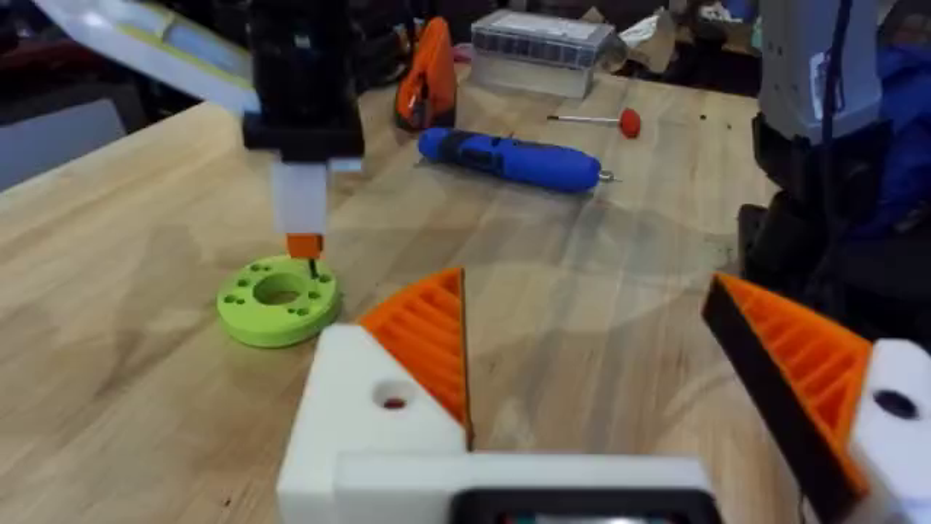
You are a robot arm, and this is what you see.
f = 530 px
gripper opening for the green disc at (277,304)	8.4 cm.
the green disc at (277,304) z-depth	41.5 cm.
